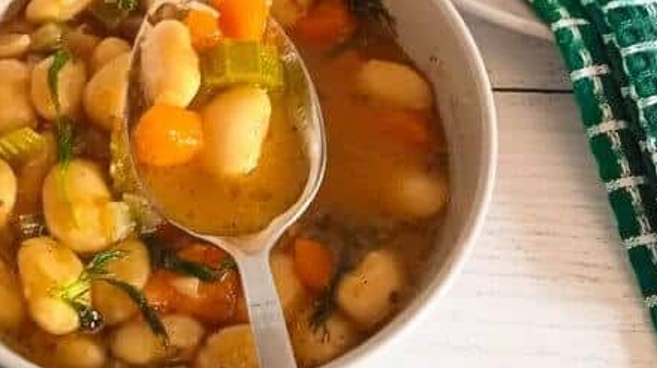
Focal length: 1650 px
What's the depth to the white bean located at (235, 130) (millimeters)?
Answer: 398 mm
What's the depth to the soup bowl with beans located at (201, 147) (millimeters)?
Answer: 401 mm
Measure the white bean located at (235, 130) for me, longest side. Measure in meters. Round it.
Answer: 0.02 m
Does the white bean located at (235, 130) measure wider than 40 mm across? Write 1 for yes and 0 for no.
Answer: 0
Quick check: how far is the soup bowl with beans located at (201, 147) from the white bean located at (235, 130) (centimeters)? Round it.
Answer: 1 cm
